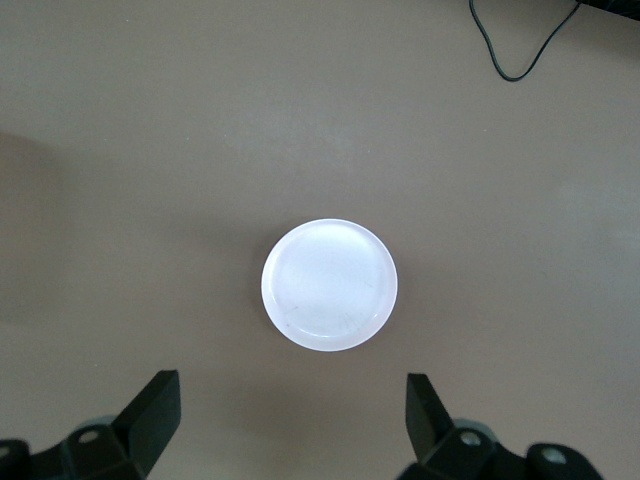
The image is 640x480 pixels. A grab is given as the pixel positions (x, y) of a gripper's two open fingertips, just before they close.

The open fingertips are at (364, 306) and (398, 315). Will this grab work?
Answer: Yes

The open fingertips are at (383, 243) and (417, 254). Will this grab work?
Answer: No

